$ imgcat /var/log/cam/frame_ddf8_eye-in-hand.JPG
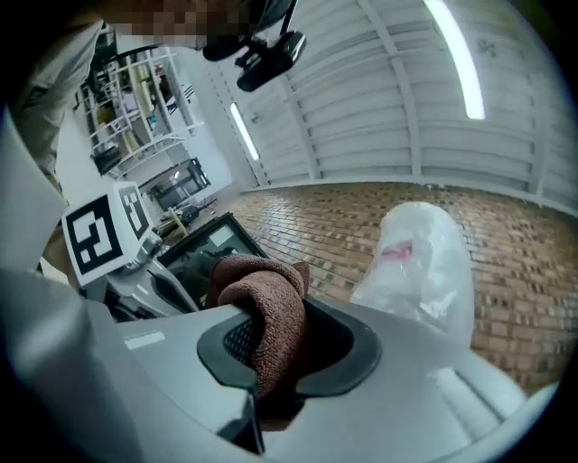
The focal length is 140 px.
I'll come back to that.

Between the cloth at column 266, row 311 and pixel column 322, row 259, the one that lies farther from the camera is pixel column 322, row 259.
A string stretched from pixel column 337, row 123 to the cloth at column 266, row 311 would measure 228.9cm.
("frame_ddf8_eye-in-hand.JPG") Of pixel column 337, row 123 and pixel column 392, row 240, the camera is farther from pixel column 337, row 123.
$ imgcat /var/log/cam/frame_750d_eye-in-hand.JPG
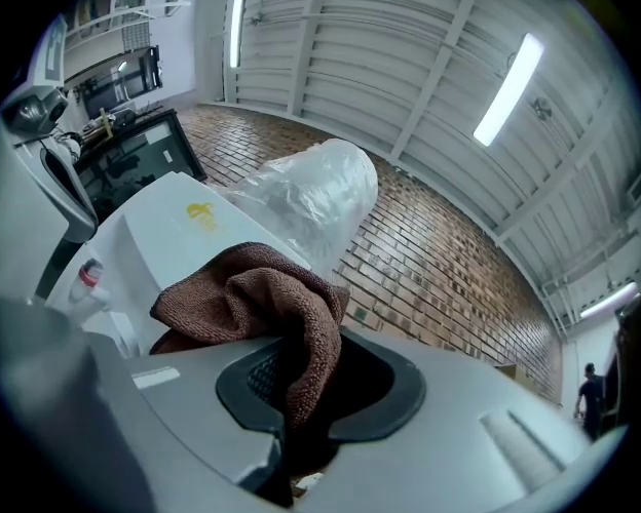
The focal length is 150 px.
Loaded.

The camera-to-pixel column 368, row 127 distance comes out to 149.4cm.
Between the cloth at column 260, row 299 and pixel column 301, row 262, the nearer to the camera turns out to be the cloth at column 260, row 299.
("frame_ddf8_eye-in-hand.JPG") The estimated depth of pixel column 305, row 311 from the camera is 9.3cm.
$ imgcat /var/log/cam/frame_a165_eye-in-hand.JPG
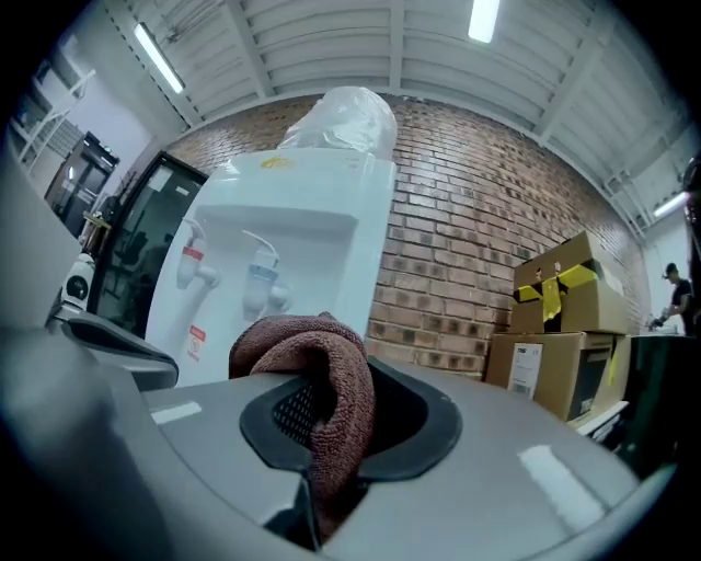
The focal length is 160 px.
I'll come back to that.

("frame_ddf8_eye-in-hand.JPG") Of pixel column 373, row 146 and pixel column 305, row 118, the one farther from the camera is pixel column 305, row 118.
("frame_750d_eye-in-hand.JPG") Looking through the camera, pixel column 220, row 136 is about 103.7cm away.
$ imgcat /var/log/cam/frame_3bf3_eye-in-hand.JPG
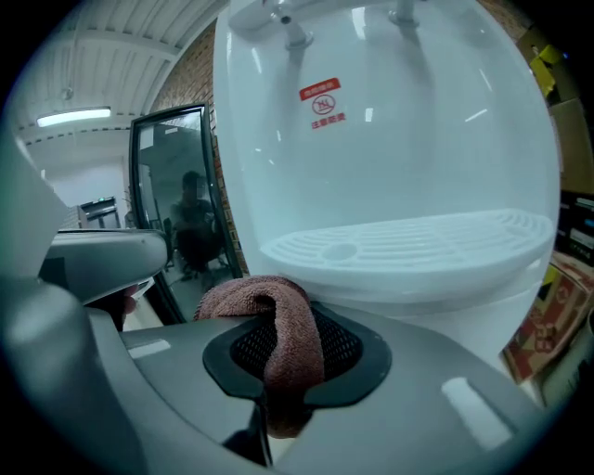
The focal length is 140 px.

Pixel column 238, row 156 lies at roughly 9.7cm from the camera.
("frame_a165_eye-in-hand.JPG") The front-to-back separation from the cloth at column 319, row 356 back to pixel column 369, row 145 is 20.0cm.
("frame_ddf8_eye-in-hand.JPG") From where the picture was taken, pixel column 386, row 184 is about 109.7cm away.
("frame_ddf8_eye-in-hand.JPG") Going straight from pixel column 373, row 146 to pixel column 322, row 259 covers 176.2cm.
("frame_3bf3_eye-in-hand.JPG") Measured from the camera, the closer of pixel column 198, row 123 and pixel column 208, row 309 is pixel column 208, row 309.
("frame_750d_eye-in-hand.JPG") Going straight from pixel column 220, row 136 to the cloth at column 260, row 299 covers 169.0cm.
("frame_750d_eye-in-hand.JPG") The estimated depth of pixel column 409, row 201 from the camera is 101.1cm.
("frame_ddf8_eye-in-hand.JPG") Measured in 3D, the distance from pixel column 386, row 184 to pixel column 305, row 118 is 170.1cm.
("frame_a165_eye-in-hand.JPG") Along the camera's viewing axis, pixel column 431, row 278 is 55.0cm out.
